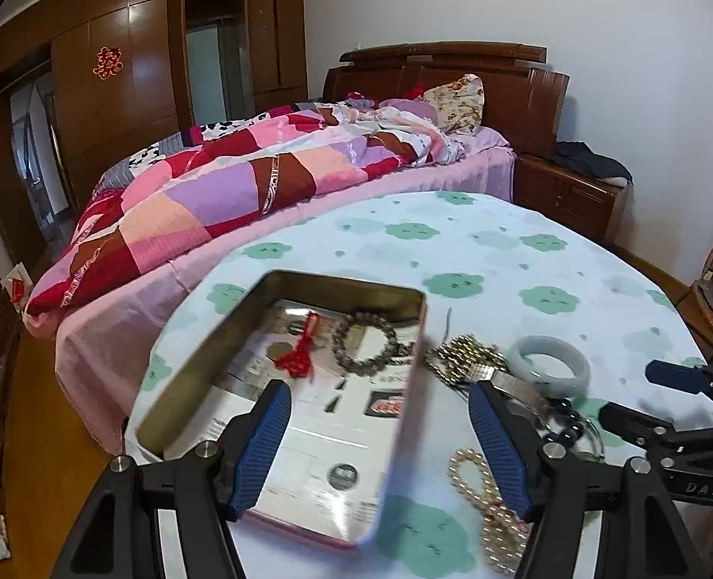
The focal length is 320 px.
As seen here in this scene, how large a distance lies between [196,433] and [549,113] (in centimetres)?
173.9

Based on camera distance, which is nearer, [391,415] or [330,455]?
[330,455]

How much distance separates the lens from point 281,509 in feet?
0.51

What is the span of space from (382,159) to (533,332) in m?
0.97

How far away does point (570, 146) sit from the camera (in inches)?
49.96

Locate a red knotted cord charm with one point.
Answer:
(300, 354)

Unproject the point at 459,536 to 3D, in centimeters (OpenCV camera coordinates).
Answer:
(5.7, 14.2, 13.8)

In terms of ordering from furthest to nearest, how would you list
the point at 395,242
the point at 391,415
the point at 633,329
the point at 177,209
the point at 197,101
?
1. the point at 197,101
2. the point at 177,209
3. the point at 395,242
4. the point at 633,329
5. the point at 391,415

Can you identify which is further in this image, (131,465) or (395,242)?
(395,242)

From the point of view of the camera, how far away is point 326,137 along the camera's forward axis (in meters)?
1.12

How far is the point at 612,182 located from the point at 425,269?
1355mm

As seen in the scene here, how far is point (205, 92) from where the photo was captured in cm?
296.8

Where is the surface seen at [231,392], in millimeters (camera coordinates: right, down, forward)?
(-99, 79, 231)

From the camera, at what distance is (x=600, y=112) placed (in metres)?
1.10

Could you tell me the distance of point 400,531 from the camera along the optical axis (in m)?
0.14

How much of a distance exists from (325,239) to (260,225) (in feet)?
1.57

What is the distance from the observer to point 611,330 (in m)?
0.25

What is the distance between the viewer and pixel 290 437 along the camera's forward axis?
20.0cm

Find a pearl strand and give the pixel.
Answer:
(496, 516)

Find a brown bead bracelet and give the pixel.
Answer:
(366,342)
